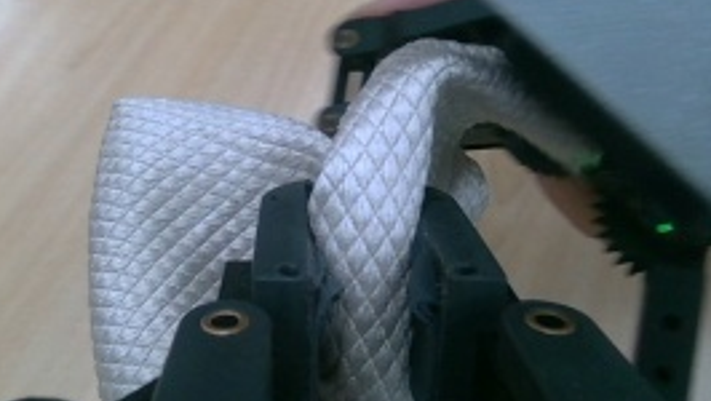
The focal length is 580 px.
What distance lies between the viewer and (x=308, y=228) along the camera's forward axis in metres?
0.089

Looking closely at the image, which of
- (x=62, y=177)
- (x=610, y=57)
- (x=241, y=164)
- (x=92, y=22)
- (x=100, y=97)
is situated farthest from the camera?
(x=92, y=22)

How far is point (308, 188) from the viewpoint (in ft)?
0.340

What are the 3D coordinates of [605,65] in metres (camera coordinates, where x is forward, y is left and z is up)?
(0.097, -0.040, 0.022)

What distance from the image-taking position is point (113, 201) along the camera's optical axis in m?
0.123

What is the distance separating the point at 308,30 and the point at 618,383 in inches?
10.76

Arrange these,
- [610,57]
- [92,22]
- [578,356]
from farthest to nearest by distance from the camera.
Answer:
[92,22]
[610,57]
[578,356]

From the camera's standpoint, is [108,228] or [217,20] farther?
[217,20]

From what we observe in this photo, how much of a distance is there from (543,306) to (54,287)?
0.730ft

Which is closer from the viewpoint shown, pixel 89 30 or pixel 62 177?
pixel 62 177

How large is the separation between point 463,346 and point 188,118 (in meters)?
0.082

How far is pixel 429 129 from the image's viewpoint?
100mm

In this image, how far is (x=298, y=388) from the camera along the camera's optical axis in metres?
0.078

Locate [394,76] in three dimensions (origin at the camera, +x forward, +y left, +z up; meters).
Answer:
(0.101, -0.006, 0.021)

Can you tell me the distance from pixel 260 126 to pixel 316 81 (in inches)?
6.83

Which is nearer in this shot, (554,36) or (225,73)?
(554,36)

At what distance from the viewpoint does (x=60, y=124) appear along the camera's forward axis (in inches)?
10.68

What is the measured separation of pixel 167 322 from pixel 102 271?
0.018 metres

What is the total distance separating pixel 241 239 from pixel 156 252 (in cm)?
1.8

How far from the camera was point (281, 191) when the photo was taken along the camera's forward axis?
3.99 inches

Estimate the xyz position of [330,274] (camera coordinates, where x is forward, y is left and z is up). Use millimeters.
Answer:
(90, 4, -11)

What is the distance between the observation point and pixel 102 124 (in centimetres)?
27.3

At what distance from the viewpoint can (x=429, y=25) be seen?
12.4cm
